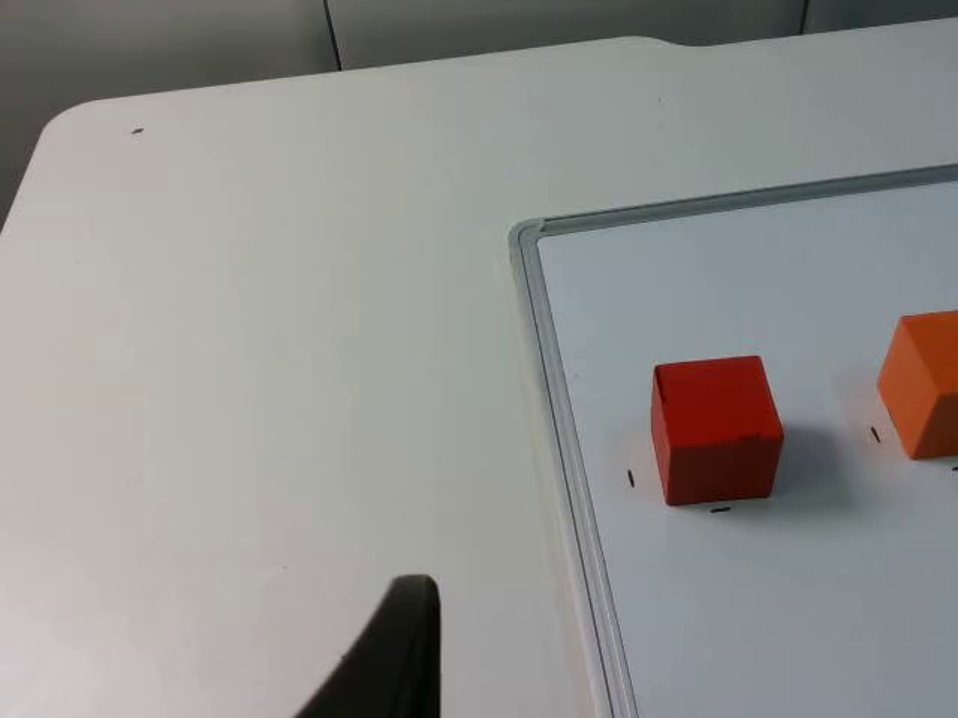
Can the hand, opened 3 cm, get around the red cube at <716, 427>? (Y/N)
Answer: N.
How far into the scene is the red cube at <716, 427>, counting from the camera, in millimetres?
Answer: Maybe 412 mm.
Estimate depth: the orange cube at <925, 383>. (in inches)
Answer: The camera is 16.8 in from the orange cube at <925, 383>.
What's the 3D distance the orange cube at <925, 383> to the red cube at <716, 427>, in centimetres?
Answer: 10.3 cm or so.
